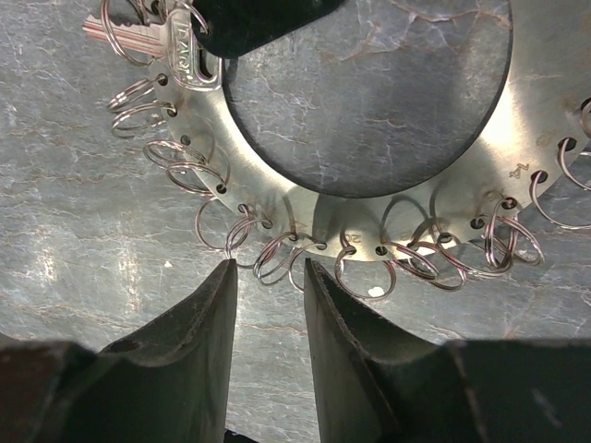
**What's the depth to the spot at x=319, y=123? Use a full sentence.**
The z-distance from the camera to the spot at x=319, y=123 is 135 millimeters.

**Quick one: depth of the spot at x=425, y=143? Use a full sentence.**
The spot at x=425, y=143 lies at roughly 130 millimeters from the camera.

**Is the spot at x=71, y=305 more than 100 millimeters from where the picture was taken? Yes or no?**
yes

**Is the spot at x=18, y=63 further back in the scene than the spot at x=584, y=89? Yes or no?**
yes

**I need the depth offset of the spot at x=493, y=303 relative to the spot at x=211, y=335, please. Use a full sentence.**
Relative to the camera, the spot at x=493, y=303 is deeper than the spot at x=211, y=335 by 69 millimeters.

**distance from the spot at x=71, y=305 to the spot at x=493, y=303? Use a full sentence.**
As the crow flies, the spot at x=71, y=305 to the spot at x=493, y=303 is 223 millimeters.

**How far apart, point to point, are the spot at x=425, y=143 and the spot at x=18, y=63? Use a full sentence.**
The distance separating the spot at x=425, y=143 and the spot at x=18, y=63 is roughly 159 millimeters.

